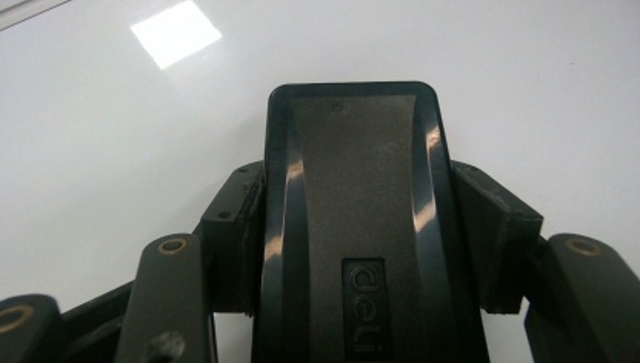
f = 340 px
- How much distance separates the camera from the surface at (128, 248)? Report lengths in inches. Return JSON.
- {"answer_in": 4.4}
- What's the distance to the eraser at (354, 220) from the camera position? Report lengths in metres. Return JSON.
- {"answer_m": 0.076}
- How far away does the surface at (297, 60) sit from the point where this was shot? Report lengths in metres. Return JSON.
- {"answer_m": 0.148}
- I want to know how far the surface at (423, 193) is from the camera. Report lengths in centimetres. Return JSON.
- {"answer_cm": 7.9}
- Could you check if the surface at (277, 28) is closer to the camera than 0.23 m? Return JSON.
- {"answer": true}
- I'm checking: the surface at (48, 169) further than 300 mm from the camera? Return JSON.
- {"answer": false}
